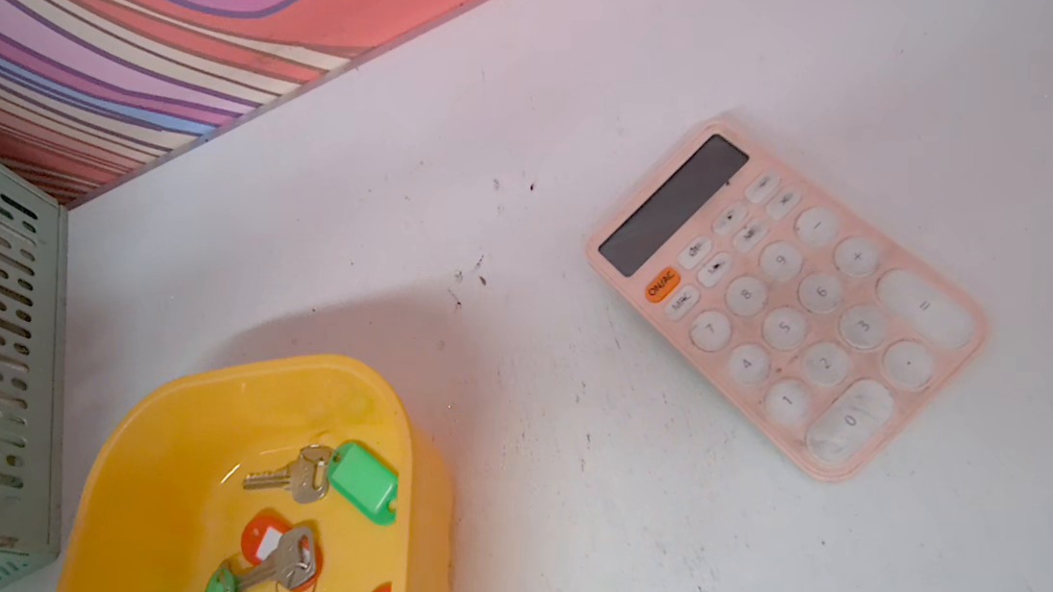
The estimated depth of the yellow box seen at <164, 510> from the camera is 12.8 inches.
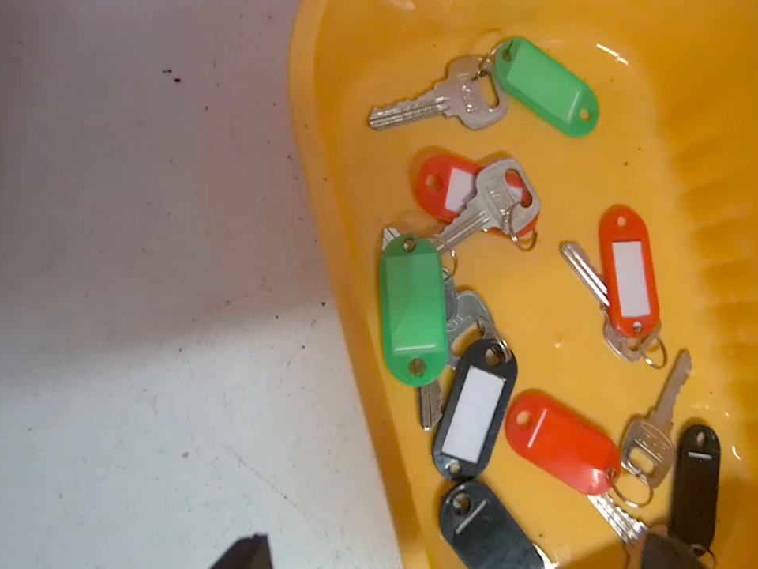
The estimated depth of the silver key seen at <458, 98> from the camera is 8.1 inches.
